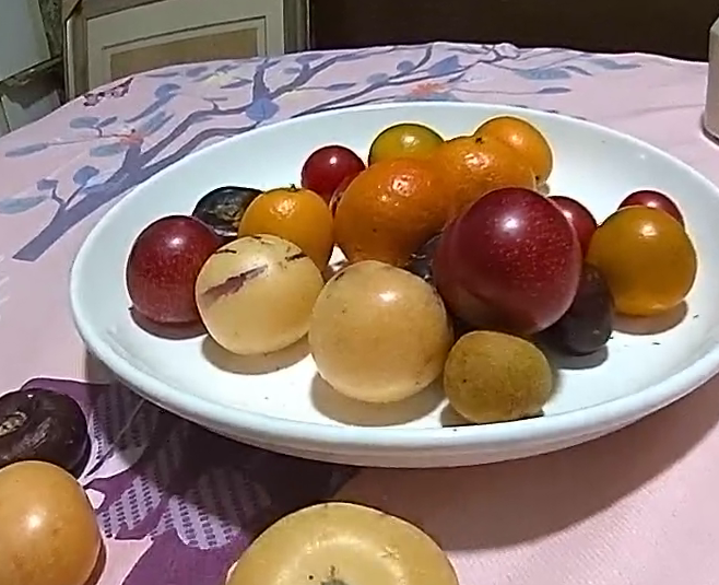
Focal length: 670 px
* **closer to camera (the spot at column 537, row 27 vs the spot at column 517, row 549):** the spot at column 517, row 549
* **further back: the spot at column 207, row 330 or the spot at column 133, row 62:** the spot at column 133, row 62
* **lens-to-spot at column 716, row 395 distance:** 0.191 metres
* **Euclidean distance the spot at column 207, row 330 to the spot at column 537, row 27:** 1.180 metres
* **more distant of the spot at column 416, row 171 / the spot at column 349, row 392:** the spot at column 416, row 171
